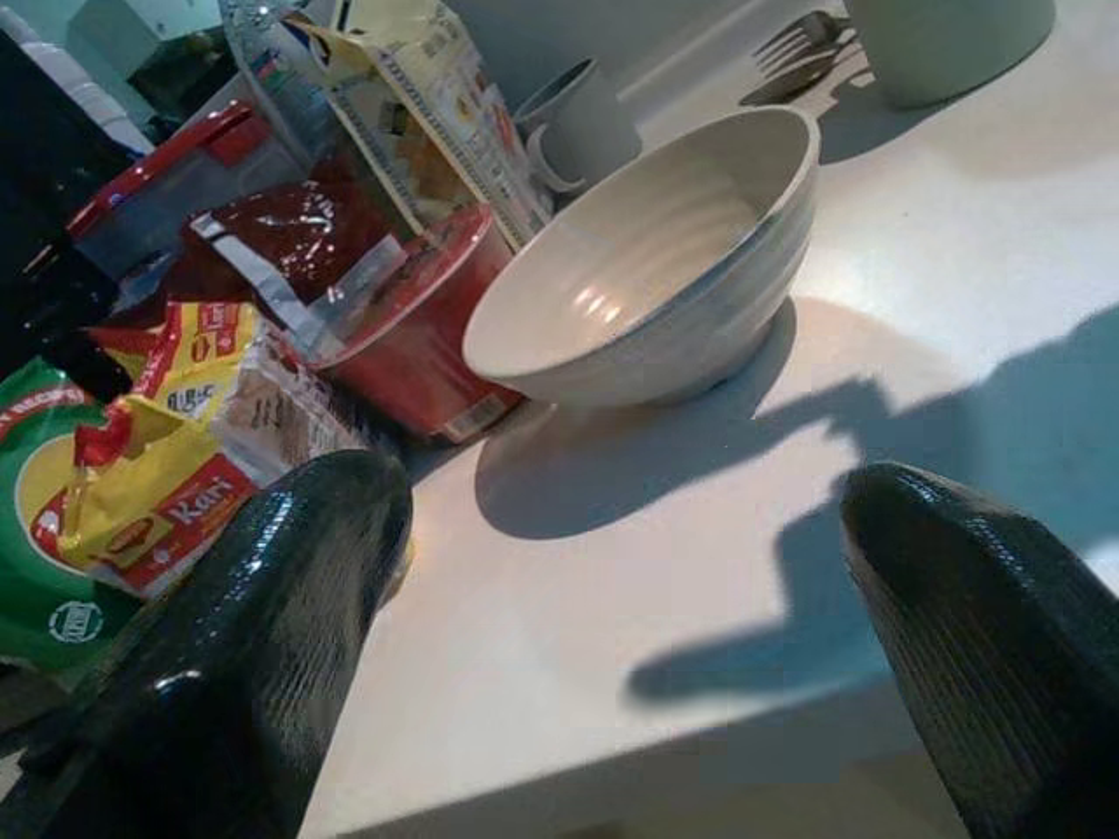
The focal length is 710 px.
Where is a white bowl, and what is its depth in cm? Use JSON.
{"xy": [712, 205], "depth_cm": 33.6}
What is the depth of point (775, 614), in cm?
20.3
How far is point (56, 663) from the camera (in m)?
0.313
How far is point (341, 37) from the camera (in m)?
0.453
